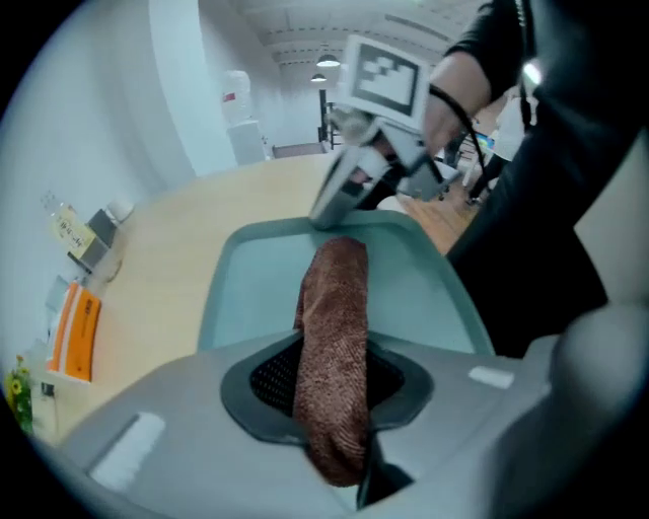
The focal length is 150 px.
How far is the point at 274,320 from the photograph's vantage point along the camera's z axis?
123 millimetres

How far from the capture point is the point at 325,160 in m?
0.37

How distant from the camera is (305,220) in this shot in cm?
18.4

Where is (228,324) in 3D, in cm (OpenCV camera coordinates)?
(-8.7, 6.3, 11.8)

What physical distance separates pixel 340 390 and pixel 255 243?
0.17m

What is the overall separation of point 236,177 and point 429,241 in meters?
0.42

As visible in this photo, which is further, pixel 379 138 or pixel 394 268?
pixel 394 268

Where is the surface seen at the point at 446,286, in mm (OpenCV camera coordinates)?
(128, 32, 134)

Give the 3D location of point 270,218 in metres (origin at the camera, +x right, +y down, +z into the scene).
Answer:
(-0.080, -0.055, 0.214)

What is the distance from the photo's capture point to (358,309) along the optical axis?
3.65 inches

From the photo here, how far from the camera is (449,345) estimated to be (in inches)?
3.96

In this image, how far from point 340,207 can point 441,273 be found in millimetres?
132

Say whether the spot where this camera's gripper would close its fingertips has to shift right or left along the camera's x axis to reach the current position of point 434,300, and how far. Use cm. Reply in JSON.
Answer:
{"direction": "right", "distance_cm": 9.9}

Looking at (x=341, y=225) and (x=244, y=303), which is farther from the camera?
(x=341, y=225)

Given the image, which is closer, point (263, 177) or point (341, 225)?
point (341, 225)

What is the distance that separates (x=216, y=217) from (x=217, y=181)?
189mm

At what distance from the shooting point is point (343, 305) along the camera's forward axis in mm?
92

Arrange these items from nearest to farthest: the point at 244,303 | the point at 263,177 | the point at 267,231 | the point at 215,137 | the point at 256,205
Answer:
1. the point at 244,303
2. the point at 267,231
3. the point at 256,205
4. the point at 263,177
5. the point at 215,137

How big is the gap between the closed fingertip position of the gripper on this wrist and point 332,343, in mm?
31

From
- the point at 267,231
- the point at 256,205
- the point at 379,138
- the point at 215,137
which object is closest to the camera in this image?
the point at 379,138

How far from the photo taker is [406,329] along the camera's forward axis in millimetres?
114

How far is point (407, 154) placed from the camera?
4.13 inches

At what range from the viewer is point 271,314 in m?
0.13

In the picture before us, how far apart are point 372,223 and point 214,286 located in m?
0.20

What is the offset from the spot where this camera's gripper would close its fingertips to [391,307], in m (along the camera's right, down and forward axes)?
(0.052, -0.007, 0.017)

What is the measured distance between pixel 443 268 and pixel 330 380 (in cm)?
15.4

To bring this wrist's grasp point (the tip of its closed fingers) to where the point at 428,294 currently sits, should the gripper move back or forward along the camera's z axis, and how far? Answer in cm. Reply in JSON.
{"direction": "forward", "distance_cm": 2.2}
